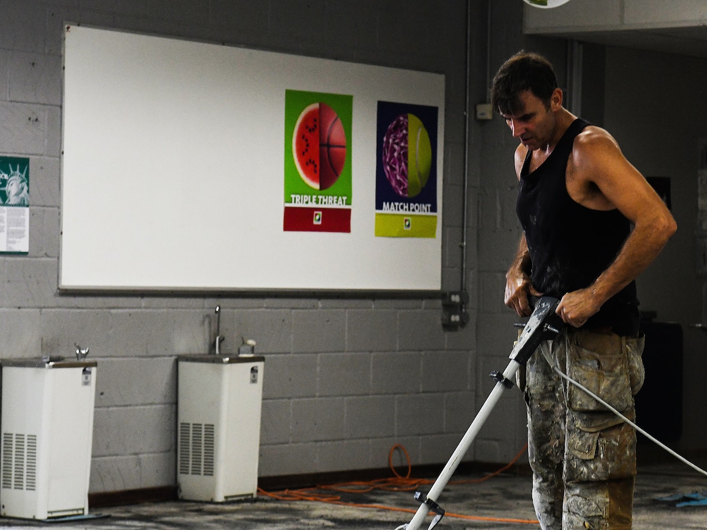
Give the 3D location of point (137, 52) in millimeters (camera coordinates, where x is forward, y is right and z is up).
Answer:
(8682, -1100, 1086)

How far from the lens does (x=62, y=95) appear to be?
8.35 m

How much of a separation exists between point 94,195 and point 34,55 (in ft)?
2.45

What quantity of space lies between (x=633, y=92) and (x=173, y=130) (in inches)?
130

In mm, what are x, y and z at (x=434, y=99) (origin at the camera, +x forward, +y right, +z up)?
(10230, 495, 1007)

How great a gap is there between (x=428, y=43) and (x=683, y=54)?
1.85 m

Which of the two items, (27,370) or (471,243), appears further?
(471,243)

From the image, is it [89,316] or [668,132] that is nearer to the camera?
[89,316]

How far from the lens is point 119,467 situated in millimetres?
8625

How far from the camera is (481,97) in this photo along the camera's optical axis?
1045 cm

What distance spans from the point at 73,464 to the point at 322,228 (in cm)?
225

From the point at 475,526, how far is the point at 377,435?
219 cm

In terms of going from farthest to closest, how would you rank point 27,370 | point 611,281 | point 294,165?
point 294,165, point 27,370, point 611,281

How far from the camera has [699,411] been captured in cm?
1087

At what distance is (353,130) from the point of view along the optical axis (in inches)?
383

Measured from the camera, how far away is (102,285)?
27.9ft

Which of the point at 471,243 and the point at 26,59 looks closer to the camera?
the point at 26,59

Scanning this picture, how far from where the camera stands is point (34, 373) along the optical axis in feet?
26.1

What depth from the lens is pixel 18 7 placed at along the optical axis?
8188 millimetres

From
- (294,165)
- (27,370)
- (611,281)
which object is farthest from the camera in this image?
(294,165)

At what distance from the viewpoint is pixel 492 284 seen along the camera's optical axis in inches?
408

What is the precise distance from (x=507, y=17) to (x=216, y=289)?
268 centimetres

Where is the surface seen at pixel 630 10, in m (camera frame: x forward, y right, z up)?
(9.76, 1.62, 1.49)
